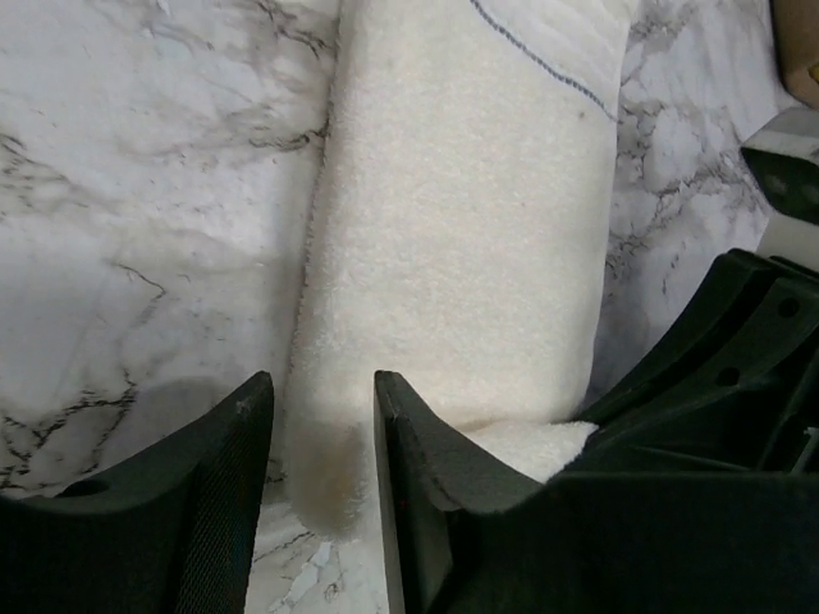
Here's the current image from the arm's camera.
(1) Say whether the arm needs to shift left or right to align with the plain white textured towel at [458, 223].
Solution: right
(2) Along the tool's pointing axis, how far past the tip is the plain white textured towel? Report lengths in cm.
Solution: 7
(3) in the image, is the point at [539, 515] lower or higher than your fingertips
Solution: lower
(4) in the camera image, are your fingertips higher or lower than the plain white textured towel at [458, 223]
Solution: lower
